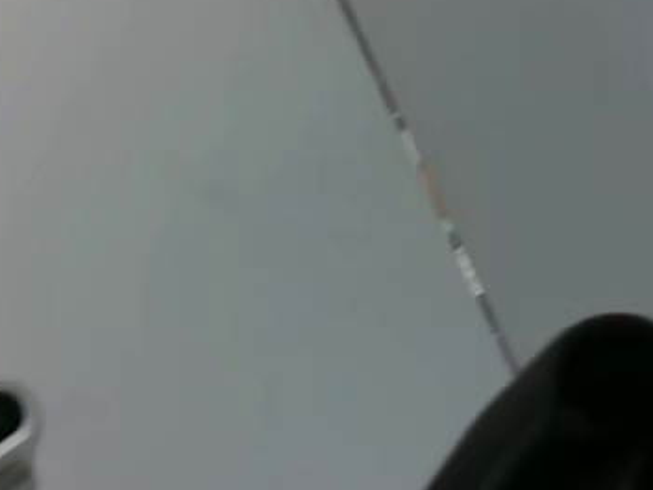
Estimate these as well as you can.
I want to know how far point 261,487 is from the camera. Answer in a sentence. I'd say 84.8 cm.
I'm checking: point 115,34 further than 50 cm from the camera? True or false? True.
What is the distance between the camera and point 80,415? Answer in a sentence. That's 81.8 cm.
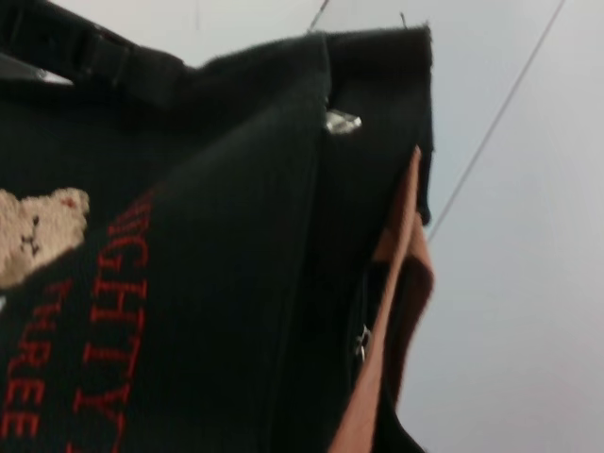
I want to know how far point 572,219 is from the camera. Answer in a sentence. I'd say 56.7 cm.
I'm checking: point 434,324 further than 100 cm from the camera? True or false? False.
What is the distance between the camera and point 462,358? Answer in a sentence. That's 56.9 cm.
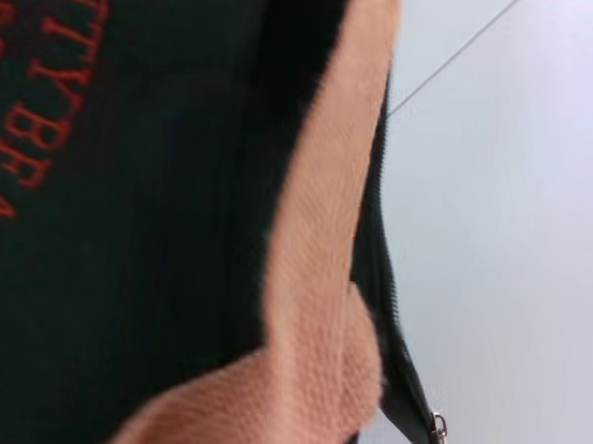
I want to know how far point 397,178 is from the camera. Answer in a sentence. I'd say 56.4 cm.
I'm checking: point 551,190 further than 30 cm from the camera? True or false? True.
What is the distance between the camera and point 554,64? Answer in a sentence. That's 56.0 cm.
